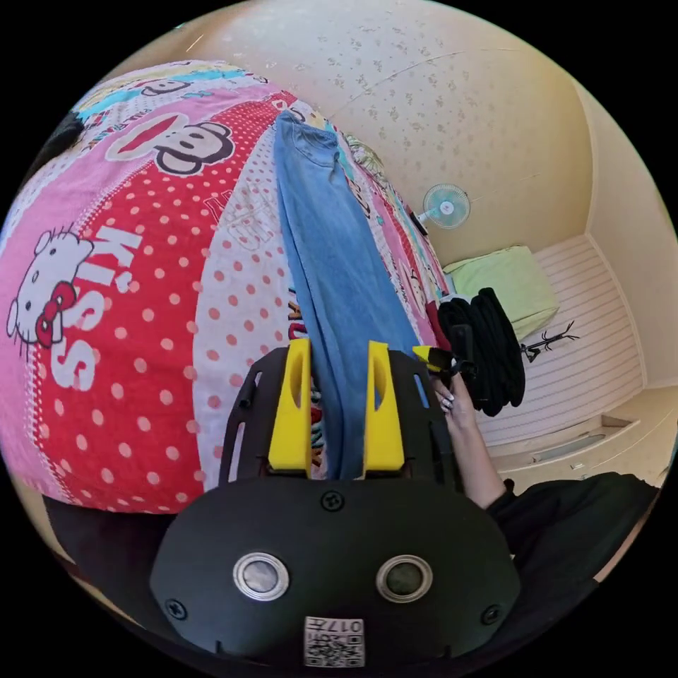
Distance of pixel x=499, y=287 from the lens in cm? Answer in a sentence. The camera depth at pixel x=499, y=287 is 168.6 cm.
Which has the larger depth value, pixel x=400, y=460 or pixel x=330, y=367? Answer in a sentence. For pixel x=400, y=460 versus pixel x=330, y=367, the deeper object is pixel x=330, y=367.
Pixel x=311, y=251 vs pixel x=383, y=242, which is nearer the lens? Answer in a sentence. Between pixel x=311, y=251 and pixel x=383, y=242, the lens is nearest to pixel x=311, y=251.
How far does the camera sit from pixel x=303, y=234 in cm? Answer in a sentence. Pixel x=303, y=234 has a depth from the camera of 21.6 cm.
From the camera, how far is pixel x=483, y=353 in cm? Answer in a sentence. Relative to the camera, pixel x=483, y=353 sits at a depth of 52.4 cm.
